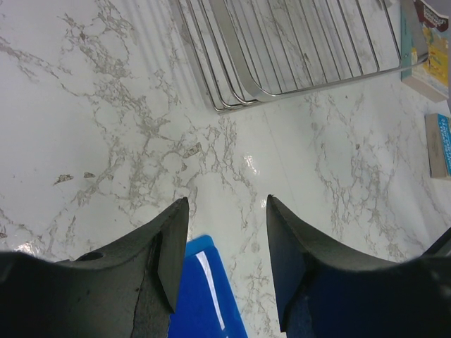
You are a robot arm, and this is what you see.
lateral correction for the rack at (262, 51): Right: 4.6 centimeters.
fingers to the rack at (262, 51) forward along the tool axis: 28.0 centimeters.
